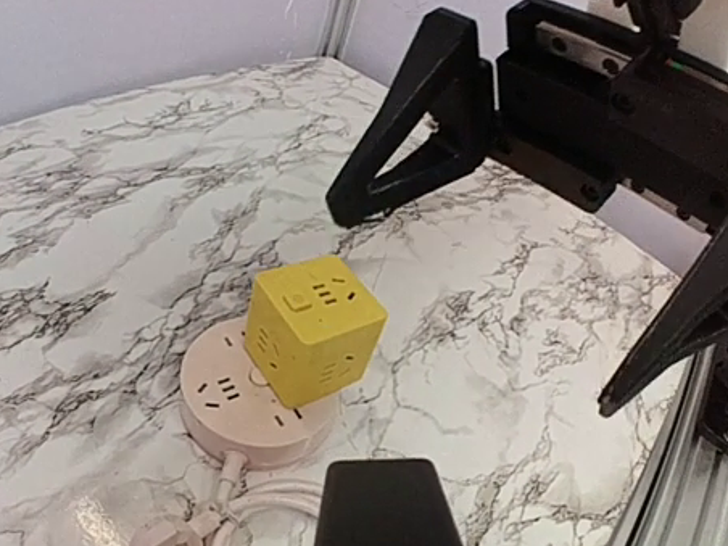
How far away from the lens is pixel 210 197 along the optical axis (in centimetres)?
49.8

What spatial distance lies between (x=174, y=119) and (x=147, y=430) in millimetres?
407

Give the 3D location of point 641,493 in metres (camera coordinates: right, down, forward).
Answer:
(0.212, 0.167, 0.354)

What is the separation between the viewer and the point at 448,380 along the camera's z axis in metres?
0.400

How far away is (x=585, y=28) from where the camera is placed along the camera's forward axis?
0.158 meters

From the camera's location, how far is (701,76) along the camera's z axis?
0.133m

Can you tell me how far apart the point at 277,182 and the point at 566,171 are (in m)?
0.395

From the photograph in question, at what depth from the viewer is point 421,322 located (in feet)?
1.446

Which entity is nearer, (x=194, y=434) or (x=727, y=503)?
(x=194, y=434)

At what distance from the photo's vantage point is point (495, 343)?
0.444 meters

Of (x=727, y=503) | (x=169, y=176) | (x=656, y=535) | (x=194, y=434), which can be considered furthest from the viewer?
(x=169, y=176)

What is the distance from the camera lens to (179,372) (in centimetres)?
34.7

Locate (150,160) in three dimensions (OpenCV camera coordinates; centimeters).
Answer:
(-21.9, -11.7, 52.4)

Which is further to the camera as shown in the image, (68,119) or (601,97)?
(68,119)

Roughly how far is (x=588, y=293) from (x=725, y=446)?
0.213 meters

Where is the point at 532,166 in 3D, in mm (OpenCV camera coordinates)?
(64, -41, 201)

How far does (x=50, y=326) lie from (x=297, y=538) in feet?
0.743

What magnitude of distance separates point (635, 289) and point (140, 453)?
1.741 feet

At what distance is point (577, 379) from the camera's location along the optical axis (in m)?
0.435

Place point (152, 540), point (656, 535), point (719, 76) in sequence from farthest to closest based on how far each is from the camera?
1. point (656, 535)
2. point (152, 540)
3. point (719, 76)

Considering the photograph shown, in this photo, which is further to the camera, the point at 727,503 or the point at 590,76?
the point at 727,503

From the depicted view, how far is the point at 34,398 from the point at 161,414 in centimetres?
8.7

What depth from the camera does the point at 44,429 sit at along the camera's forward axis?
287 mm
